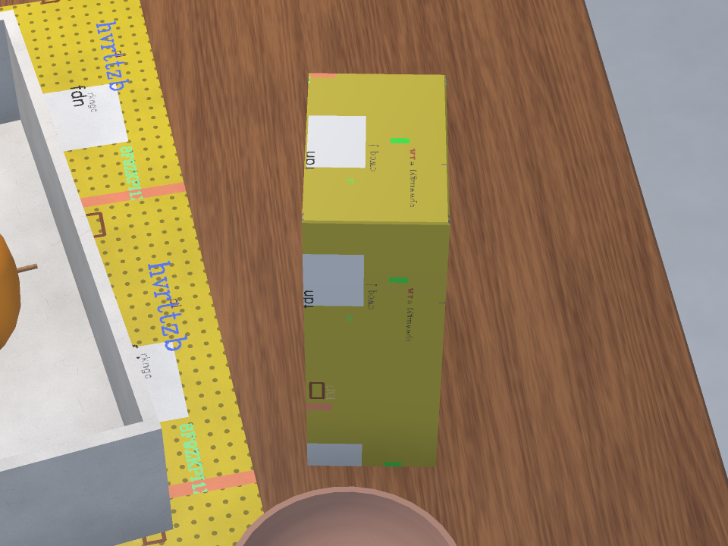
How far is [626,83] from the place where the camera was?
2121mm

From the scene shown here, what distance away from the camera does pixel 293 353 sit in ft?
3.105

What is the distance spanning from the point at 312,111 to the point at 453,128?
248mm

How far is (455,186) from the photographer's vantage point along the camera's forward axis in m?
1.029

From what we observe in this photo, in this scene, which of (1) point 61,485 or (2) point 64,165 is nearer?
(1) point 61,485

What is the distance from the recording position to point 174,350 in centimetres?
94.7

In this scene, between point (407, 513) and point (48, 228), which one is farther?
point (48, 228)

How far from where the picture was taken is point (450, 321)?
96.2cm

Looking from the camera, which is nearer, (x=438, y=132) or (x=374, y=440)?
(x=438, y=132)

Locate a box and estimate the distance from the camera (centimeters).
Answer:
(374, 267), 79.6 centimeters

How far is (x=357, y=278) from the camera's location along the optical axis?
2.631 ft

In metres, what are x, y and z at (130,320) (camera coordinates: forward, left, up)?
(0.960, 0.118, -0.024)

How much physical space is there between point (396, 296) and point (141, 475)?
0.140 m

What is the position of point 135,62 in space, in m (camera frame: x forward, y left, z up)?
(1.095, 0.132, 0.122)

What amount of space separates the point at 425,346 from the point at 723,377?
1049mm

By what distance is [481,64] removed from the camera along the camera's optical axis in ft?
3.599

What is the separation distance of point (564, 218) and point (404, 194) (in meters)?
0.242

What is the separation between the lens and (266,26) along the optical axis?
1.119 meters
